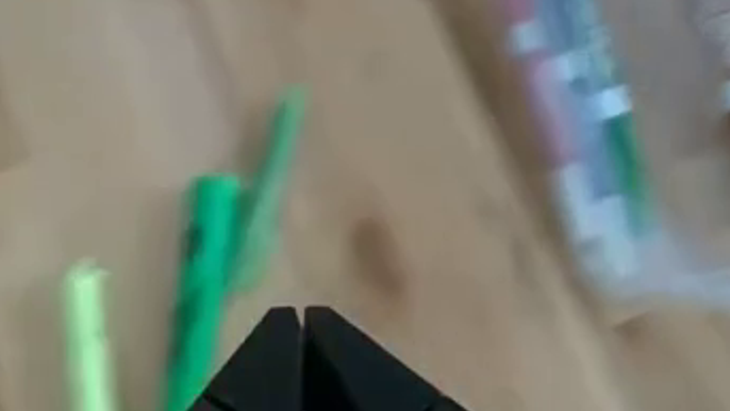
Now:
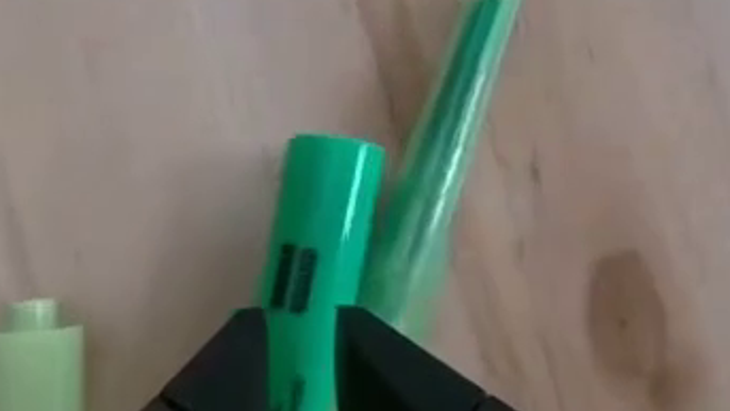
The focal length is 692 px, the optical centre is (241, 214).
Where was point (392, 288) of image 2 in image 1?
[248, 242]
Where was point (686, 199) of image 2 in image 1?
[397, 191]
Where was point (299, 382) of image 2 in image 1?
[197, 288]
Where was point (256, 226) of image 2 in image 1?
[183, 222]
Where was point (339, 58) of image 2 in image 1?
[219, 138]
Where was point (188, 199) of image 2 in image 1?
[150, 212]
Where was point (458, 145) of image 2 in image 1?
[275, 174]
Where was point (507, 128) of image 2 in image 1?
[305, 164]
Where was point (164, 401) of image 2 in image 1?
on the gripper
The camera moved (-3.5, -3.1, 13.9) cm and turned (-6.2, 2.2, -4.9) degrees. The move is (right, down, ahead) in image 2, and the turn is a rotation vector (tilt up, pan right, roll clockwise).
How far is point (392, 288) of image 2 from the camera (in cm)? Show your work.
In image 1: (248, 242)
Lens distortion: small
Without the rotation = (248, 242) rotated by (6.2, -2.2, 4.9) degrees = (222, 166)
Disparity in x = 222 - 392 = -170 px
Pixels from centre = 222 - 241 = -19 px
Depth = (focal length * move right - pixels from centre * move ahead) / disparity = (692 * (-3.5) - (-19) * 13.9) / (-170) = (-2422 - (-264.1)) / (-170) = -2157.9 / (-170) = 12.7 cm
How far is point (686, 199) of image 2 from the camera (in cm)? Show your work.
In image 1: (397, 191)
Lens distortion: small
Without the rotation = (397, 191) rotated by (6.2, -2.2, 4.9) degrees = (375, 128)
Disparity in x = 375 - 686 = -311 px
Pixels from centre = 375 - 241 = 134 px
Depth = (focal length * move right - pixels from centre * move ahead) / disparity = (692 * (-3.5) - 134 * 13.9) / (-311) = (-2422 - 1862.6) / (-311) = -4284.6 / (-311) = 13.8 cm
